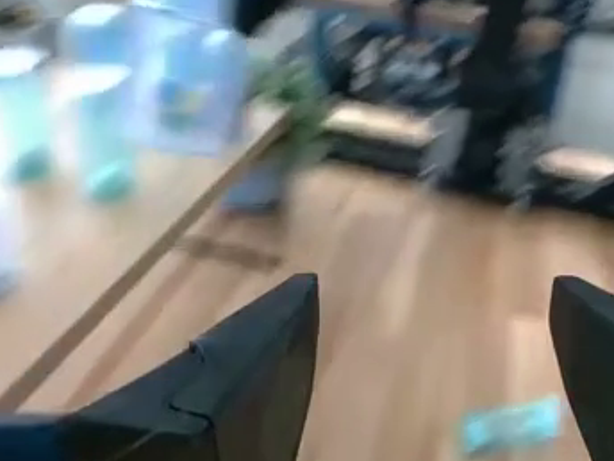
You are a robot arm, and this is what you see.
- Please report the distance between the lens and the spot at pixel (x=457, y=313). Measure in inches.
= 18.8
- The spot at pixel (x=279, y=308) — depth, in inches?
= 3.5
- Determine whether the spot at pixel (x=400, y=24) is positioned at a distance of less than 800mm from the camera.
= no
